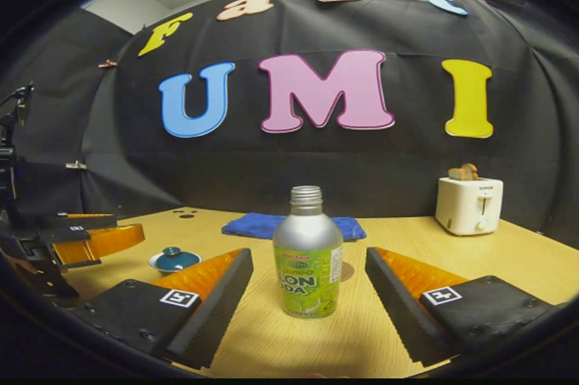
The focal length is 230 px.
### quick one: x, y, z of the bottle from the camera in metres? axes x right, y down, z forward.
(0.006, 0.052, 0.196)

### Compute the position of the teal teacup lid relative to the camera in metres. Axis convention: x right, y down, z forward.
(-0.182, 0.118, 0.267)

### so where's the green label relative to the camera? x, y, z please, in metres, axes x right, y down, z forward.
(0.006, 0.084, 0.196)

